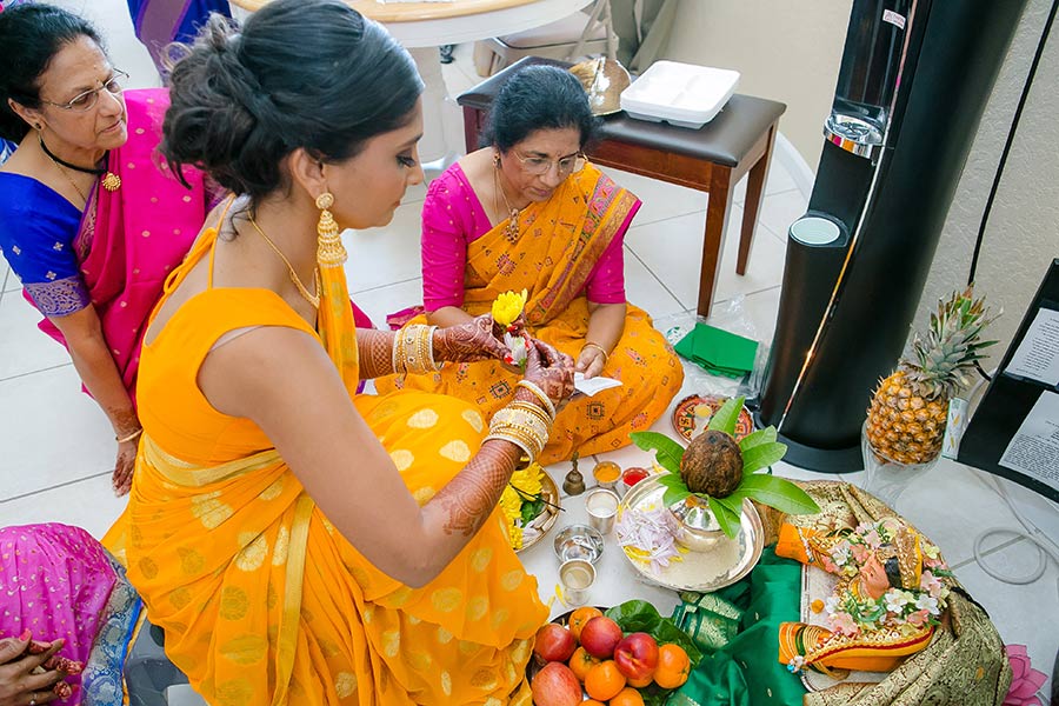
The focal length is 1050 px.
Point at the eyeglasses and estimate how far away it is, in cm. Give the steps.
Location: (93, 94)
Endpoints: (40, 101), (127, 79)
Span in pixels = sqrt((127 - 40)^2 + (101 - 79)^2) = 90 px
Real span ≈ 14.1 cm
Depth = focal length * real span / span in pixels = 1050 * 14.1 / 90 = 164.5 cm
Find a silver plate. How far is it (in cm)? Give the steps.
Location: (697, 563)
Endpoints: (618, 517), (753, 566)
Span in pixels = sqrt((753 - 618)^2 + (566 - 517)^2) = 144 px
Real span ≈ 23.8 cm
Depth = focal length * real span / span in pixels = 1050 * 23.8 / 144 = 173.5 cm
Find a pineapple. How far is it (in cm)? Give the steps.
Location: (926, 384)
Endpoints: (884, 459), (971, 290)
Span in pixels = sqrt((971 - 884)^2 + (459 - 290)^2) = 190 px
Real span ≈ 30.4 cm
Depth = focal length * real span / span in pixels = 1050 * 30.4 / 190 = 168.0 cm
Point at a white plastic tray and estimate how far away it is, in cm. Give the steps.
Location: (679, 93)
Endpoints: (621, 100), (738, 84)
Span in pixels = sqrt((738 - 621)^2 + (100 - 84)^2) = 118 px
Real span ≈ 25.1 cm
Depth = focal length * real span / span in pixels = 1050 * 25.1 / 118 = 223.3 cm
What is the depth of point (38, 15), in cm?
156.5
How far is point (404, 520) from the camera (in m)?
1.268
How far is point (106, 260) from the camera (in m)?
1.775
